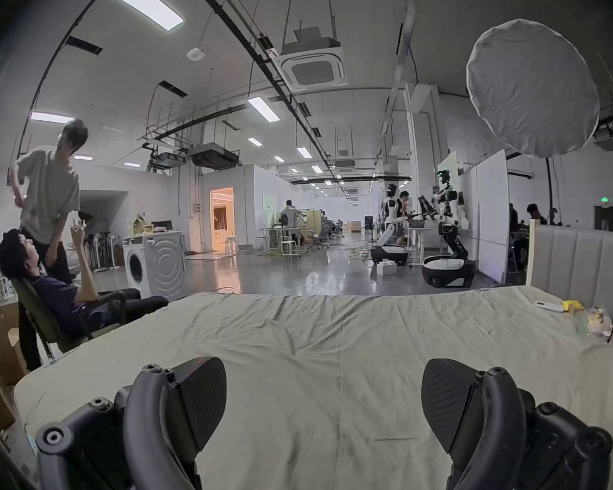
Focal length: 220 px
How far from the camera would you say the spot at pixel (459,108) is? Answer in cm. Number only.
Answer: 499.1
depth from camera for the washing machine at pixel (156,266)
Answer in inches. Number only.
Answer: 82.3
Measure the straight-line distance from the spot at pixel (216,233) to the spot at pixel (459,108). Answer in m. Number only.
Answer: 9.189
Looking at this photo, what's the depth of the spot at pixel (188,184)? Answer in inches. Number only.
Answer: 260.0
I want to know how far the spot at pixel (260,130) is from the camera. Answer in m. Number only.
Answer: 6.968
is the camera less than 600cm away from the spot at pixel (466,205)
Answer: Yes
